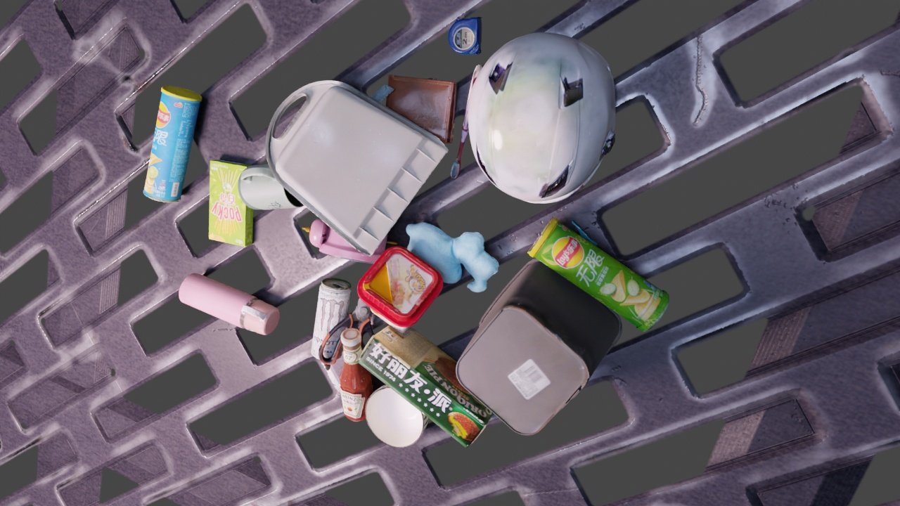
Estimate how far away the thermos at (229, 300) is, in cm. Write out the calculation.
Edges: (180, 284), (277, 325)
True span across the line of sight ≈ 20.4 cm
Apparent span = √((277 − 180)² + (325 − 284)²) = 105 px
Focal length ≈ 650 px
Distance from the camera = focal length × true span / apparent span = 650 × 20.4 / 105 = 126.3 cm
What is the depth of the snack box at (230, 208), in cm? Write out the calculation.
Edges: (231, 162), (230, 244)
True span across the line of sight ≈ 15.6 cm
Apparent span = √((231 − 230)² + (244 − 162)²) = 82 px
Distance from the camera = focal length × true span / apparent span = 650 × 15.6 / 82 = 123.7 cm
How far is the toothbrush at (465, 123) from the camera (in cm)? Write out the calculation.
Edges: (478, 65), (453, 179)
True span across the line of sight ≈ 19.0 cm
Apparent span = √((478 − 453)² + (179 − 65)²) = 117 px
Distance from the camera = focal length × true span / apparent span = 650 × 19.0 / 117 = 105.6 cm
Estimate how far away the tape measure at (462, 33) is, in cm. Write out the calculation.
Edges: (464, 18), (464, 55)
True span across the line of sight ≈ 5.8 cm
Apparent span = 55 − 18 = 37 px
Distance from the camera = focal length × true span / apparent span = 650 × 5.8 / 37 = 101.9 cm
